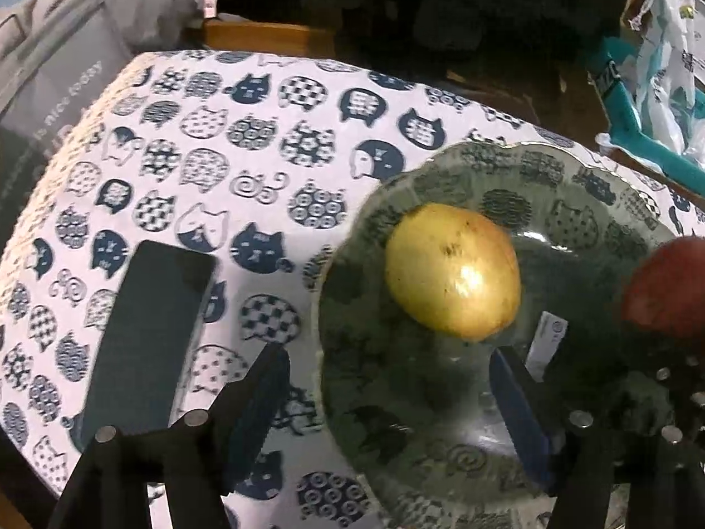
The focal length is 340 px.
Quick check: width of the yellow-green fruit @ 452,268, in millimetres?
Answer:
75
